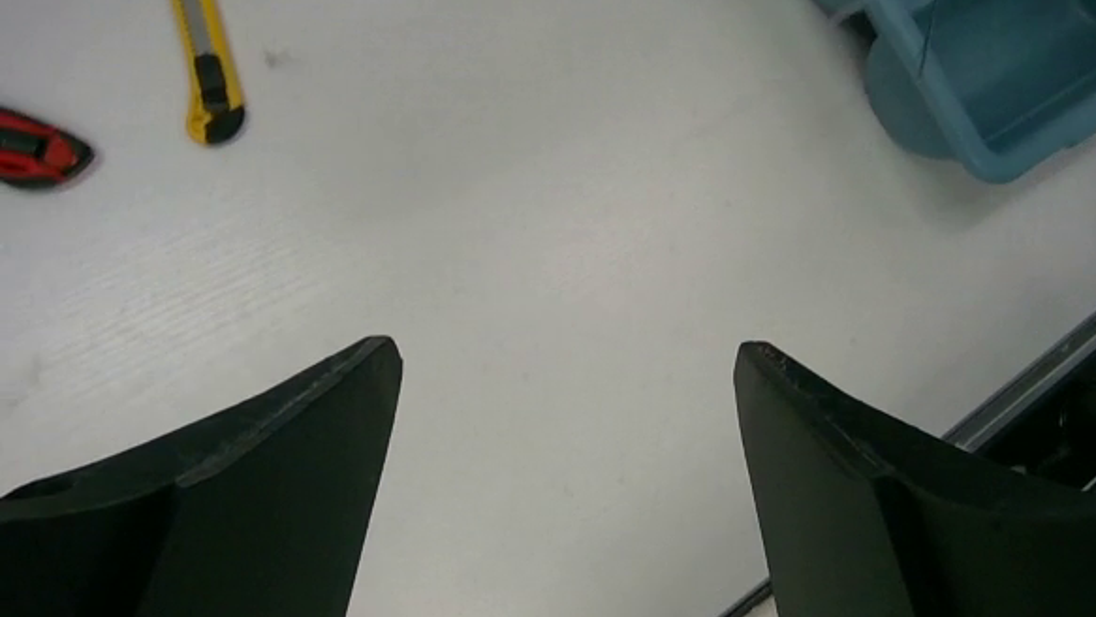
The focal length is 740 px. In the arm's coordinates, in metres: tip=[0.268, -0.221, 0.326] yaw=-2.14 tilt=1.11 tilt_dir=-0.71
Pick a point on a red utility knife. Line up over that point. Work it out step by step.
Red utility knife: pixel (34, 153)
Spot straight below the gripper: (444, 402)
Offset right in the image ~ -0.224 m
Offset up in the image ~ 0.126 m
Image right, in the arm's axes = (cos(yaw), sin(yaw)) = (cos(-2.14), sin(-2.14)) = (-0.539, -0.842)
Image up, in the arm's axes = (-sin(yaw), cos(yaw)) = (0.842, -0.539)
Move = offset right * image right + offset up * image up = -0.224 * (-0.539, -0.842) + 0.126 * (0.842, -0.539) = (0.227, 0.121) m
Goal = tip + move = (0.268, -0.221) + (0.227, 0.121) = (0.495, -0.100) m
Length of the move = sqrt(0.227**2 + 0.121**2) = 0.257 m
Already lined up (within 0.02 m)? 0.257 >= 0.02, so no
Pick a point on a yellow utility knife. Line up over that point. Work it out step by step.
Yellow utility knife: pixel (198, 40)
Spot straight below the gripper: (444, 402)
Offset right in the image ~ -0.155 m
Offset up in the image ~ 0.207 m
Image right, in the arm's axes = (cos(yaw), sin(yaw)) = (cos(-2.14), sin(-2.14)) = (-0.539, -0.842)
Image up, in the arm's axes = (-sin(yaw), cos(yaw)) = (0.842, -0.539)
Move = offset right * image right + offset up * image up = -0.155 * (-0.539, -0.842) + 0.207 * (0.842, -0.539) = (0.258, 0.019) m
Goal = tip + move = (0.268, -0.221) + (0.258, 0.019) = (0.526, -0.202) m
Length of the move = sqrt(0.258**2 + 0.019**2) = 0.259 m
Already lined up (within 0.02 m)? 0.259 >= 0.02, so no
